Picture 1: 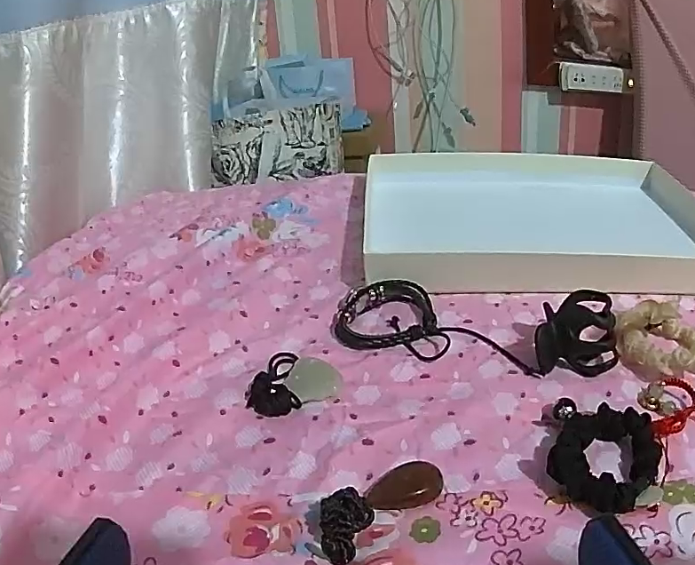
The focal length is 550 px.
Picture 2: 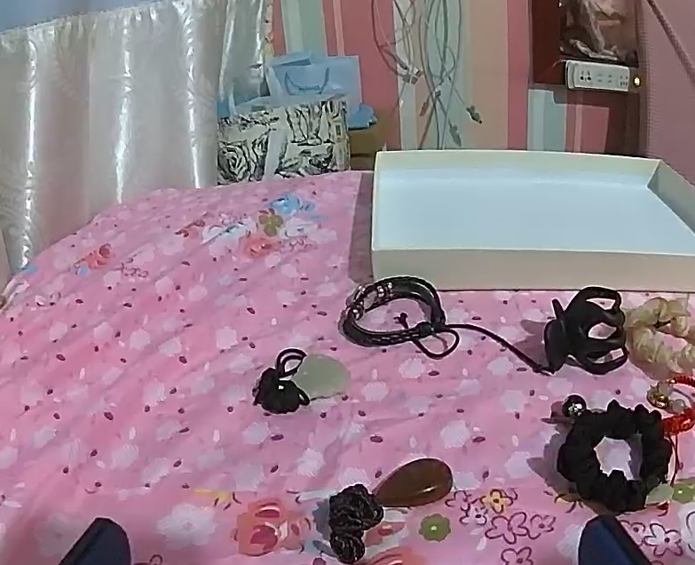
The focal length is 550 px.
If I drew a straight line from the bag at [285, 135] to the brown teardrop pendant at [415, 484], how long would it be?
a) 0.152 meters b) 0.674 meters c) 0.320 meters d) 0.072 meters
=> b) 0.674 meters
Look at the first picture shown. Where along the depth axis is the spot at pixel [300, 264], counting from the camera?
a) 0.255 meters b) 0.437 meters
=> b) 0.437 meters
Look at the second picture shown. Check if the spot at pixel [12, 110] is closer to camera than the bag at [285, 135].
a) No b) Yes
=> b) Yes
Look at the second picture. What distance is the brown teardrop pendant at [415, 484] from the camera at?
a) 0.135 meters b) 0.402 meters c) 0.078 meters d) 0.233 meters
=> d) 0.233 meters
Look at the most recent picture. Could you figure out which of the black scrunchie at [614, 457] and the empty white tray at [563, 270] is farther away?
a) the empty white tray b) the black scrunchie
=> a) the empty white tray
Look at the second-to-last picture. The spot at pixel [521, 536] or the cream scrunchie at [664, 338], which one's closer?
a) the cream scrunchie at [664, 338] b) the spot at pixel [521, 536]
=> b) the spot at pixel [521, 536]
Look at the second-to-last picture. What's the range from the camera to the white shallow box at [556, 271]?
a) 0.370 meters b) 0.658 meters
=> a) 0.370 meters
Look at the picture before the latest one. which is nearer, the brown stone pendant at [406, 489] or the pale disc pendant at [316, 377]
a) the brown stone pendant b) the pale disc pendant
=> a) the brown stone pendant
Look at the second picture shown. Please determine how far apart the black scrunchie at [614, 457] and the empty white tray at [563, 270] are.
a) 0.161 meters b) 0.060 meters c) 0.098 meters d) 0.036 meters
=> a) 0.161 meters
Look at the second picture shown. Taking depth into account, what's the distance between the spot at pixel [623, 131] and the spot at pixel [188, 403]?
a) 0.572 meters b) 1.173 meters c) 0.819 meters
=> b) 1.173 meters
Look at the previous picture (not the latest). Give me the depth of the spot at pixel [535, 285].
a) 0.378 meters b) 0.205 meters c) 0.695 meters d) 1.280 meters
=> a) 0.378 meters
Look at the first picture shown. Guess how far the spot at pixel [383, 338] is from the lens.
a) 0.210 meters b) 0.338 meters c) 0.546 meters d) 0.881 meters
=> b) 0.338 meters
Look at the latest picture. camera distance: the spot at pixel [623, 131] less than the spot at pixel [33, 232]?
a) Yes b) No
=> b) No
